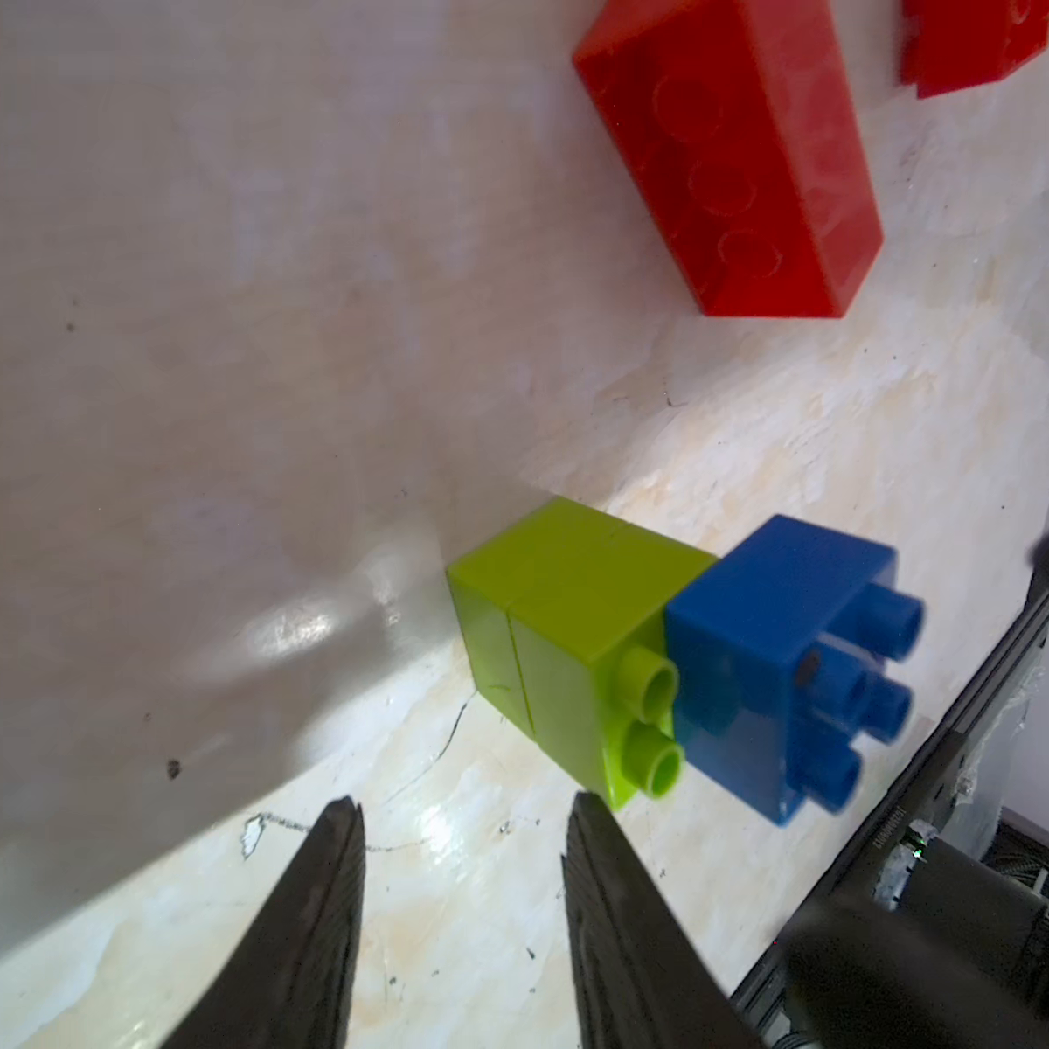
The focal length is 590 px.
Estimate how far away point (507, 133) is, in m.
0.100
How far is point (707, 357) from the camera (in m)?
0.147
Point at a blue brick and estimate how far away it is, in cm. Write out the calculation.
Location: (791, 624)
Edge pixels: (706, 773), (875, 543)
Size in pixels = √((875 - 706)² + (773 - 543)²) = 285 px
Actual size ≈ 4.4 cm
Depth = focal length × actual size / size in pixels = 590 × 4.4 / 285 = 9.1 cm
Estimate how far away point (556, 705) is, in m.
0.099
